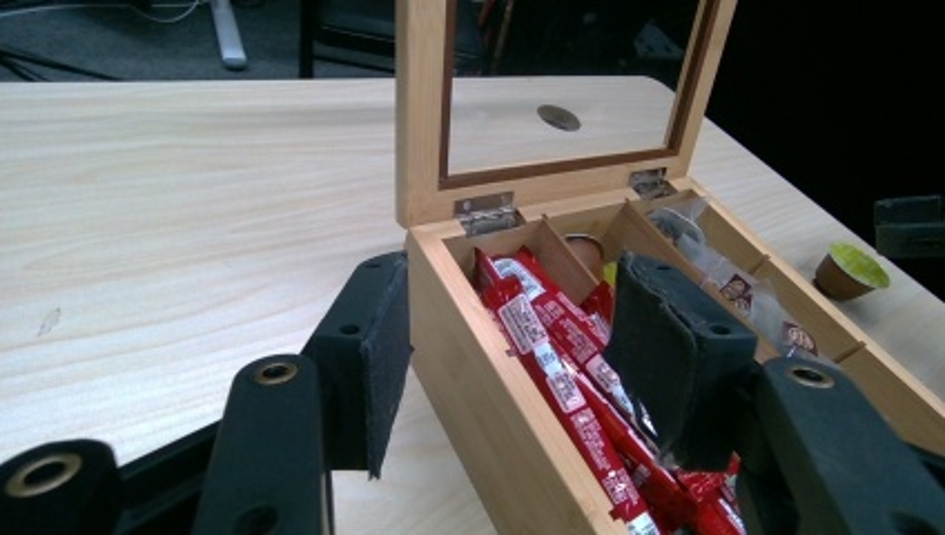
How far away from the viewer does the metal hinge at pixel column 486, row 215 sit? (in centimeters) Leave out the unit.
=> 25.9
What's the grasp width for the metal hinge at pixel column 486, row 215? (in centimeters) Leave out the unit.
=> 2.1
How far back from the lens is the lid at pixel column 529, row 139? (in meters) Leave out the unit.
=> 0.268
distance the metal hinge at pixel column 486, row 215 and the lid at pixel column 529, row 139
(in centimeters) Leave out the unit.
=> 5.0
